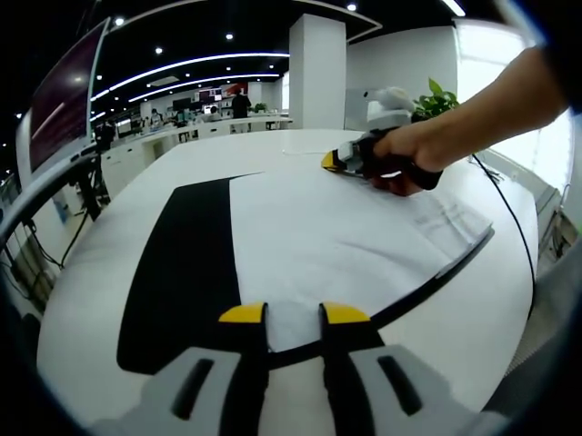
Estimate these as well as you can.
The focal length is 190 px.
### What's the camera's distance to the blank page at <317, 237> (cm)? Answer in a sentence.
The z-distance from the camera to the blank page at <317, 237> is 18.4 cm.

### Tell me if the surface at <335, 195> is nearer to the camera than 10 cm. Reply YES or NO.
NO

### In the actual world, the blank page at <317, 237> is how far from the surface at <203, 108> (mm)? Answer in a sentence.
The real-world distance between the blank page at <317, 237> and the surface at <203, 108> is approximately 5057 mm.

